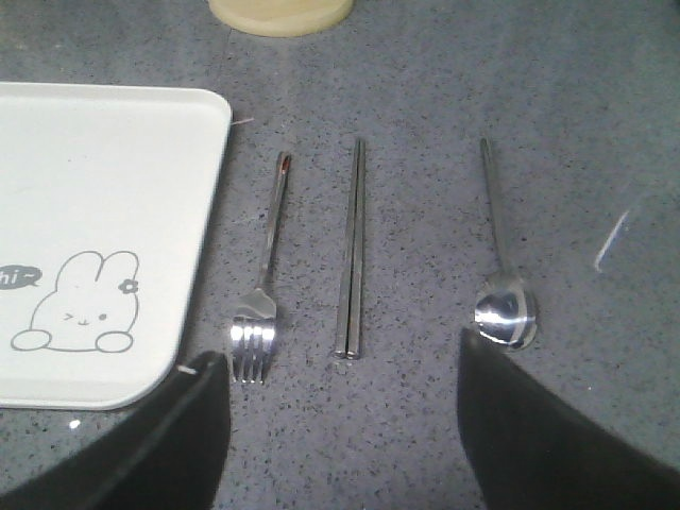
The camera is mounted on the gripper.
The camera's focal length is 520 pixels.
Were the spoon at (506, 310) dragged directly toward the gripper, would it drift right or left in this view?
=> Left.
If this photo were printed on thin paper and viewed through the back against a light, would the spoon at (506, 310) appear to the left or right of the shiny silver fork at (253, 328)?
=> Left.
